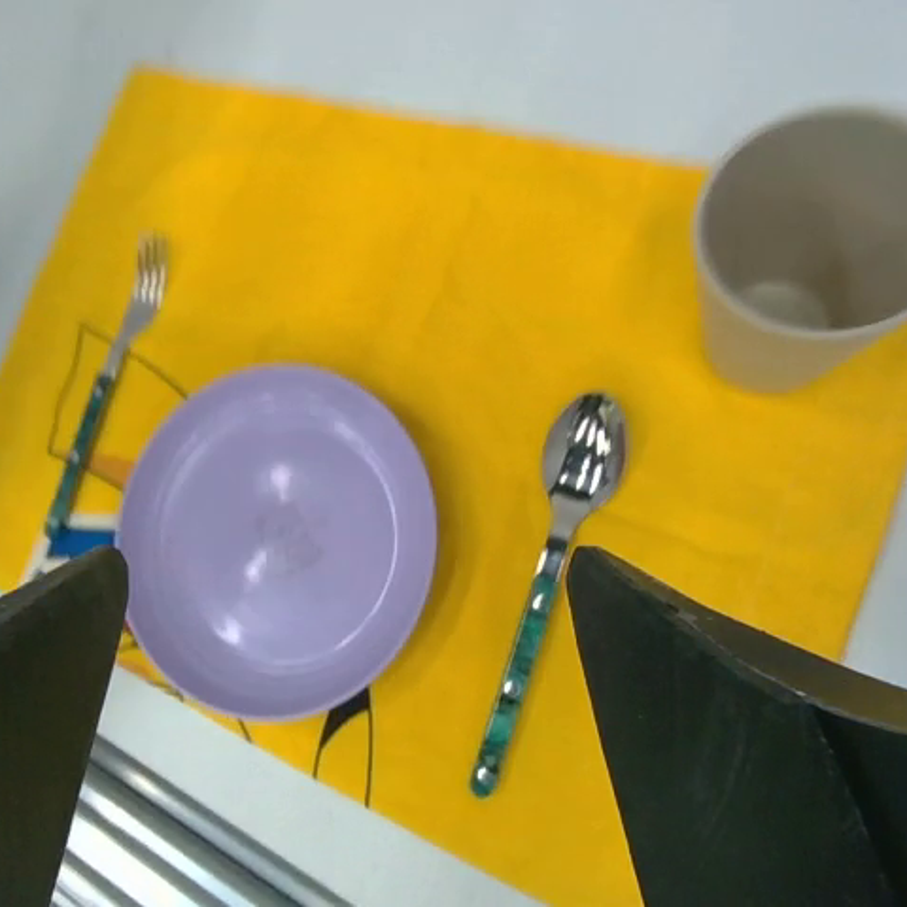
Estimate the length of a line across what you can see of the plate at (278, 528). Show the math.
Physical size ≈ 19.9 cm
Edges: (249, 368), (306, 713)
Size in the image = √((306 − 249)² + (713 − 368)²) = 350 px
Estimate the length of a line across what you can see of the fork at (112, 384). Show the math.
Physical size ≈ 20.3 cm
Edges: (67, 517), (162, 238)
Size in the image = √((162 − 67)² + (517 − 238)²) = 295 px
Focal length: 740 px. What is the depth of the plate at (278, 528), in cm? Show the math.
Depth = focal length × physical size / size in the image = 740 × 19.9 / 350 = 42.1 cm
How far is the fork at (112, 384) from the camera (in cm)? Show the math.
Depth = focal length × physical size / size in the image = 740 × 20.3 / 295 = 50.9 cm
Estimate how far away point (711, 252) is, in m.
0.31
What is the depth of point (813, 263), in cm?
34.8
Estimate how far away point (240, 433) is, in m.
0.45
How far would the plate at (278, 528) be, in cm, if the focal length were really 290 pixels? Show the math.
Depth = focal length × physical size / size in the image = 290 × 19.9 / 350 = 16.5 cm
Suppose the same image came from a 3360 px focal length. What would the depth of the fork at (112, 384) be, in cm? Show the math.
Depth = focal length × physical size / size in the image = 3360 × 20.3 / 295 = 231.2 cm
